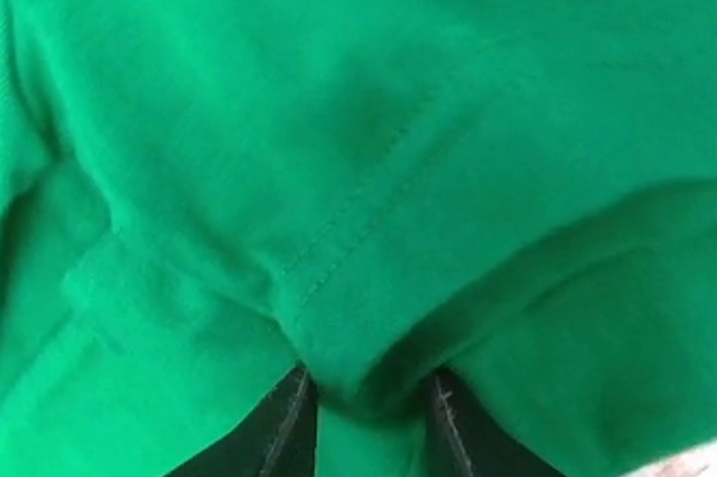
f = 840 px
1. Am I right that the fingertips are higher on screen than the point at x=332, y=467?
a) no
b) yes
b
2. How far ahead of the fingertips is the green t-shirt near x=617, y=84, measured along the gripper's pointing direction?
1 centimeter
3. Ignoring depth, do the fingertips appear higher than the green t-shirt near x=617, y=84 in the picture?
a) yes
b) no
b
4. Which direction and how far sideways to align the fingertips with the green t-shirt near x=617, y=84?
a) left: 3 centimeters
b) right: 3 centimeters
b
